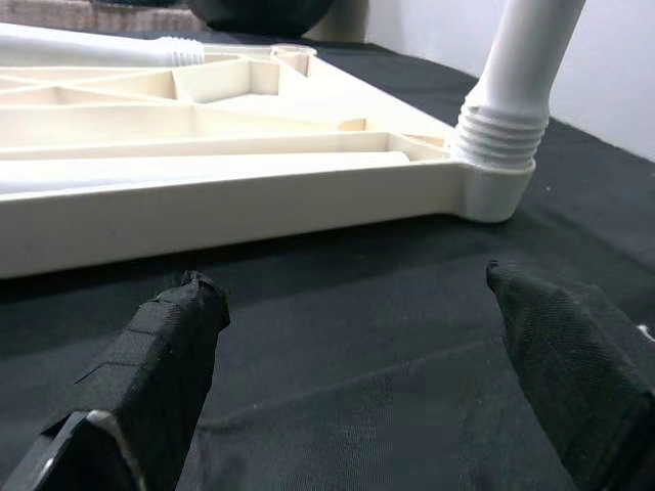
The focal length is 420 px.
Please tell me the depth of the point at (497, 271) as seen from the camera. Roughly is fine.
About 10 cm from the camera.
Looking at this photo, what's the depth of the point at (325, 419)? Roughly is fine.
Around 13 cm.
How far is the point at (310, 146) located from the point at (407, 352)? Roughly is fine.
Estimated: 14 cm.
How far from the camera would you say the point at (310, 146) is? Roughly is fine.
The camera is 24 cm from the point at (310, 146).
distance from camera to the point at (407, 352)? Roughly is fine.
Close to 16 cm.
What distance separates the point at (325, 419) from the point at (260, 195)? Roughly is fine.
It comes to 10 cm.
